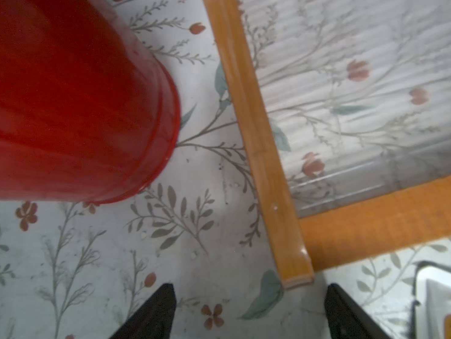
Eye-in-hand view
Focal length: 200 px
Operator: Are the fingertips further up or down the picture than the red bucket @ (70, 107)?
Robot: Down.
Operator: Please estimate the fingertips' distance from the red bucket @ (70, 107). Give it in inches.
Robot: About 3.8 inches.
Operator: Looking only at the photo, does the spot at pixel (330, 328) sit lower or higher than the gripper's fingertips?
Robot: Lower.
